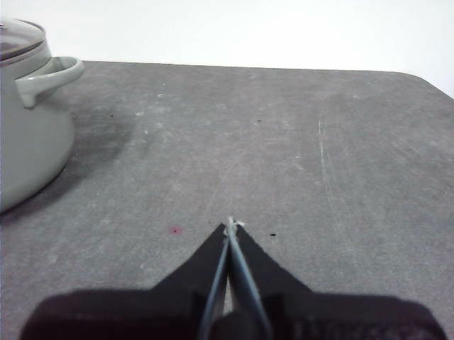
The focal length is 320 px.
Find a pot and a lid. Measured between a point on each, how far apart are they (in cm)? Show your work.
Pot: pixel (37, 122), depth ≈ 28.7 cm
Lid: pixel (30, 37), depth ≈ 29.4 cm
Offset across the image ≈ 8.0 cm
Depth offset = 29.4 - 28.7 = 0.7 cm
Distance = √(offset across the image² + depth offset²) = √(8.0² + 0.7²) = 8.0 cm
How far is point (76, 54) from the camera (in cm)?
72.8
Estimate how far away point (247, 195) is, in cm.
33.9
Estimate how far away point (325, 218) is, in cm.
31.4
